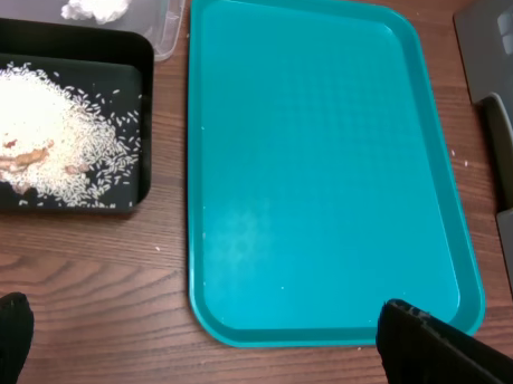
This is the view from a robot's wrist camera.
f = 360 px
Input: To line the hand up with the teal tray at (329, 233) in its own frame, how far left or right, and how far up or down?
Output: Right: 5.0 inches, down: 5.4 inches.
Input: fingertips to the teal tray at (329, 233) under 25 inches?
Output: Yes.
